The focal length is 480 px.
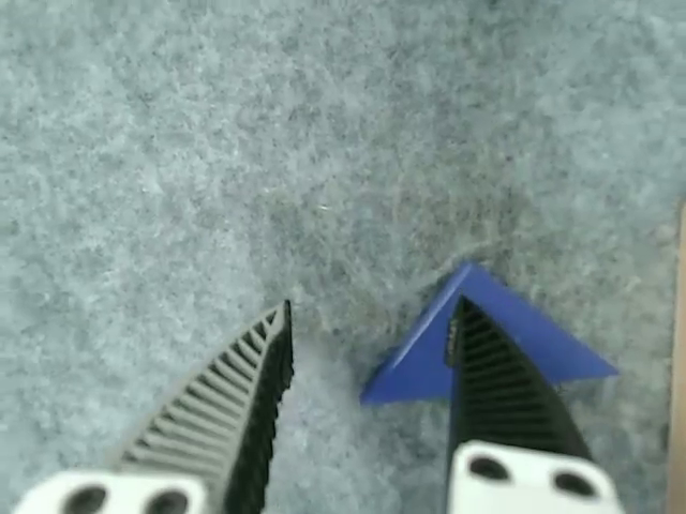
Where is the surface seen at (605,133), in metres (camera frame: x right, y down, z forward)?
(0.073, -0.034, 0.135)

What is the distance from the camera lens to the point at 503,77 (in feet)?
0.441

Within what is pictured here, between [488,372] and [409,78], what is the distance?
0.082 m

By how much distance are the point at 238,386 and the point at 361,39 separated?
9.7 cm

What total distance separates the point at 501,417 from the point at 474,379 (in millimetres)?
11

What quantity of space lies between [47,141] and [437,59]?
0.358 ft

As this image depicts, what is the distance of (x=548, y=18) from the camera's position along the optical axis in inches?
5.29

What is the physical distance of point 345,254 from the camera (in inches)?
5.29

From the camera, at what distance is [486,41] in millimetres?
134

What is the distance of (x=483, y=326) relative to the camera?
11.3 cm

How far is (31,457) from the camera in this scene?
13.4 centimetres

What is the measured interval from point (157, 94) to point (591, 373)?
0.138 metres

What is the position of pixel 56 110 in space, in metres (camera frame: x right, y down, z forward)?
(-0.078, -0.039, 0.132)

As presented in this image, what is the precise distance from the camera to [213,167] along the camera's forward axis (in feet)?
0.439

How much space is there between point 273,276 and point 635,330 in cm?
10.3

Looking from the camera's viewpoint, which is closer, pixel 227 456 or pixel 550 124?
pixel 227 456

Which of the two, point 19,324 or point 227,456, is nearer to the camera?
point 227,456

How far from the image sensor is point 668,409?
138mm

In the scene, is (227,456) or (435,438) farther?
(435,438)

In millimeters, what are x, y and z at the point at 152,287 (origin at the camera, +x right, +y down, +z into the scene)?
(-52, 9, 134)

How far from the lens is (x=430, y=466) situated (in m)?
0.137
